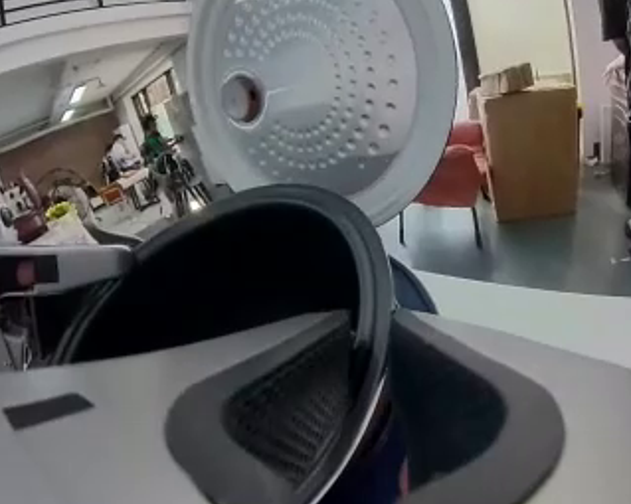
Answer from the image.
[request] More than 2.1 feet between the camera and point <546, 283>?
[reply] Yes.
[request] More than 2 feet between the camera and point <475, 184>?
[reply] Yes.
[request] More than 9.9 feet between the camera and point <131, 153>?
[reply] Yes.
[request] More than 10 feet between the camera and point <529, 161>?
[reply] No.
